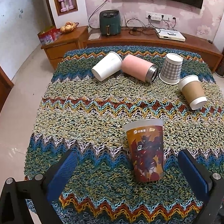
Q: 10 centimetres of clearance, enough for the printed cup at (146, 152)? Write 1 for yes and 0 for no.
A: 1
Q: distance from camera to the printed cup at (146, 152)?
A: 20.5 centimetres
